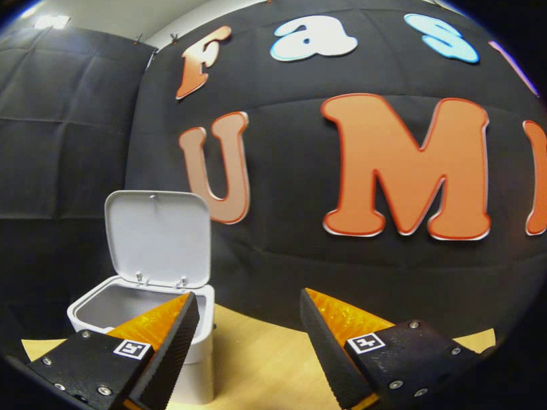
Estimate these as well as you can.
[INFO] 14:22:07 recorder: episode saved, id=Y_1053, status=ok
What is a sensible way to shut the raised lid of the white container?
Tip it forward gently from behind.
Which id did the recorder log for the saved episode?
Y_1053
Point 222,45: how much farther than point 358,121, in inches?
5.7 inches.
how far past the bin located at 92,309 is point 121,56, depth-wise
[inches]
15.6 inches.
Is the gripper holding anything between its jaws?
No, there is nothing between the jaws.
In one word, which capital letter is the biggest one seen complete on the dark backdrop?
M
